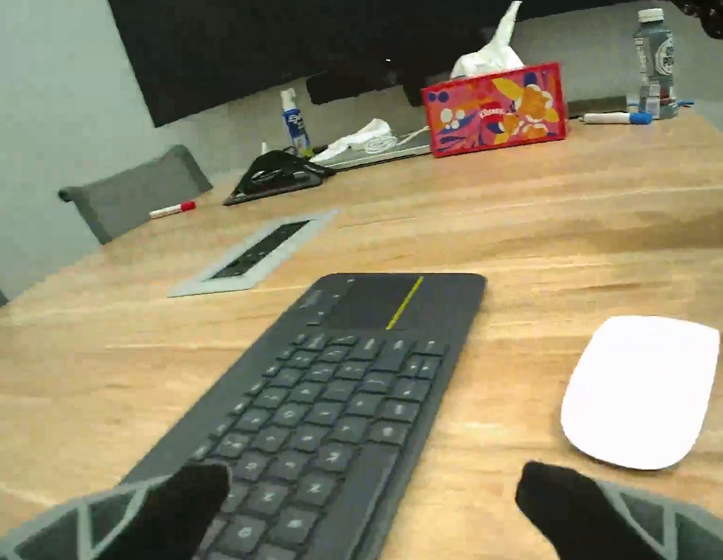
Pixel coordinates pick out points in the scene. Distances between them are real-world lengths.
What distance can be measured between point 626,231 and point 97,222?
1.097 m

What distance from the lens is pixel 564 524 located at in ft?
0.278

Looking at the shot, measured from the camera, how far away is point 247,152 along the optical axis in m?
1.593

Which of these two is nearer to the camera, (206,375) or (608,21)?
(206,375)

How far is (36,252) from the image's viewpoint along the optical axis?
7.462 feet

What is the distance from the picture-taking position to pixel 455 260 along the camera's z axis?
0.407 metres

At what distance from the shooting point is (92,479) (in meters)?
0.250

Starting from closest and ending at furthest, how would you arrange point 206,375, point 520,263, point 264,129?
1. point 206,375
2. point 520,263
3. point 264,129

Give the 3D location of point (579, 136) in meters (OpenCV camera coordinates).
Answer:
(0.355, -0.241, 0.752)

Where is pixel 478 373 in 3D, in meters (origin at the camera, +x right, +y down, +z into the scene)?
(0.065, 0.050, 0.251)

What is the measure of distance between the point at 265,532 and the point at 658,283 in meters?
0.279

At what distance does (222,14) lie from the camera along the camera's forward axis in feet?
4.158

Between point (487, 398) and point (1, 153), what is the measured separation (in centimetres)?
260.5

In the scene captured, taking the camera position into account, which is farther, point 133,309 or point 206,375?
point 133,309

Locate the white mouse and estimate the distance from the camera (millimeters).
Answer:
(639,389), 196 millimeters

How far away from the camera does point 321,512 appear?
0.560ft

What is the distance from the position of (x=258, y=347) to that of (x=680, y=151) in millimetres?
573

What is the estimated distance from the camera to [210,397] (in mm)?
261

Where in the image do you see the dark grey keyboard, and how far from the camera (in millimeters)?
(299,440), 210 millimeters
